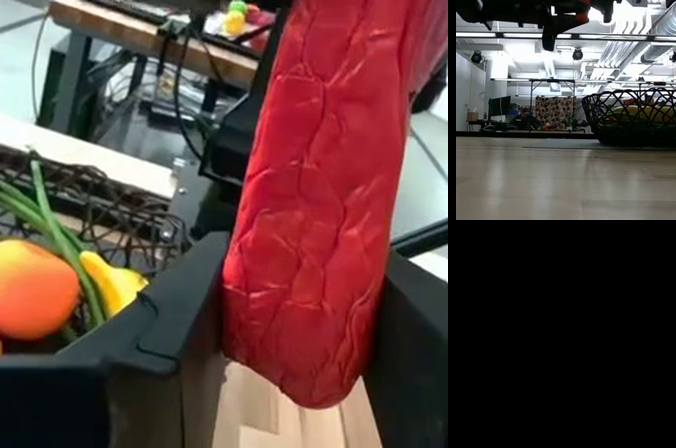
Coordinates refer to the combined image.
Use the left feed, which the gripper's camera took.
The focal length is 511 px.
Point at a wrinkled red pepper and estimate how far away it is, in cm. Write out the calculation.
Position in the image: (332, 135)
Opposite edges: (260, 112), (402, 150)
Size in the image = sqrt((402 - 260)**2 + (150 - 112)**2) = 147 px
Actual size ~ 2.3 cm
Depth = focal length * actual size / size in the image = 511 * 2.3 / 147 = 8.0 cm
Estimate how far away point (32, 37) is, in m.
3.679
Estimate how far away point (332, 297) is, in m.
0.080
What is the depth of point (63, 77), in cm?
162.8
